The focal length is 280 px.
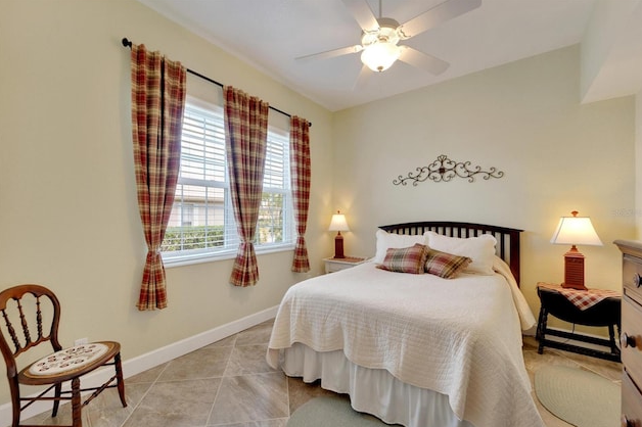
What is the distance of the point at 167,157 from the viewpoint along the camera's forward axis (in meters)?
2.25

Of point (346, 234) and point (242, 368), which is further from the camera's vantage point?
point (346, 234)

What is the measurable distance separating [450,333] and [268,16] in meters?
2.72

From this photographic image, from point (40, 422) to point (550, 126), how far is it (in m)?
4.71

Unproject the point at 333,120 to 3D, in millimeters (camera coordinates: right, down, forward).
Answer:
(208, -1511, 4491)

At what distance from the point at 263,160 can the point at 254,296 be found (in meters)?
1.55

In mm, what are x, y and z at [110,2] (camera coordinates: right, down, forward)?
(-1552, -1560, 2050)

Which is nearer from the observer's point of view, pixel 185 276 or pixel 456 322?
pixel 456 322

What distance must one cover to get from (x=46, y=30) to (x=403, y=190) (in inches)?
143

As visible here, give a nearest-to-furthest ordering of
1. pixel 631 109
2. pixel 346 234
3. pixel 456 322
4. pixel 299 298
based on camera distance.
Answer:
pixel 456 322, pixel 299 298, pixel 631 109, pixel 346 234

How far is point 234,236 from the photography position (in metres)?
3.05

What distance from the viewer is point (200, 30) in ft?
8.40

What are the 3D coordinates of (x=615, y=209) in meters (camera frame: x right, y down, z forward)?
(2.71, -0.03, 2.55)

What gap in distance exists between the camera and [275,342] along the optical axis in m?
2.09

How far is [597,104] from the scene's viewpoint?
8.66 ft

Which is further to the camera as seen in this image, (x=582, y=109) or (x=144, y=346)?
(x=582, y=109)

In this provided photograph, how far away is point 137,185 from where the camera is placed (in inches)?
83.3

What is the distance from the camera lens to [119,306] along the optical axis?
2091 mm

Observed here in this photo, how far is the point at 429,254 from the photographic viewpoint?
2.76 meters

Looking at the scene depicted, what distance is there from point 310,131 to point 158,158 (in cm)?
228

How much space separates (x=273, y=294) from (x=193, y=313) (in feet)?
3.39

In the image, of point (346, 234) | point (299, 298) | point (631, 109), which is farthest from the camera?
point (346, 234)

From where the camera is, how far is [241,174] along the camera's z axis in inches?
113
